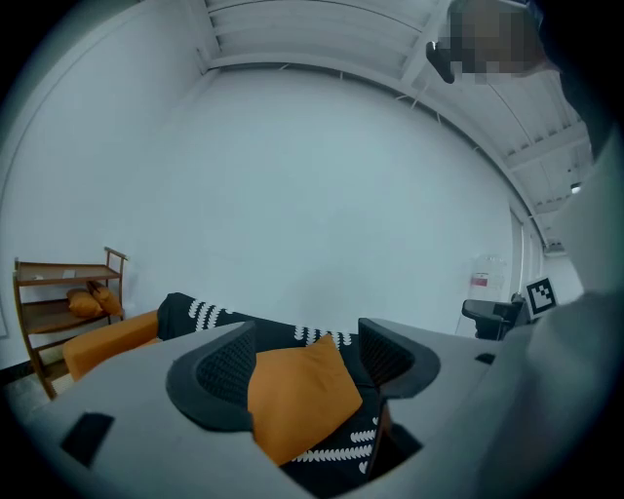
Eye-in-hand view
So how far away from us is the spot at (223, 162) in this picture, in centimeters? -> The camera is 75.7 cm from the spot at (223, 162).
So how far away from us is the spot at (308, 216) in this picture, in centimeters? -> The camera is 77.6 cm from the spot at (308, 216).
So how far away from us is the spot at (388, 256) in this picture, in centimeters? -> The camera is 79.7 cm from the spot at (388, 256).
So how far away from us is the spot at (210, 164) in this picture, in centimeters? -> The camera is 74.9 cm from the spot at (210, 164).
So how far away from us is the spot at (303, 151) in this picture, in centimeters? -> The camera is 80.2 cm from the spot at (303, 151).
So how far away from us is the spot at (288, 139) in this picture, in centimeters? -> The camera is 80.1 cm from the spot at (288, 139).
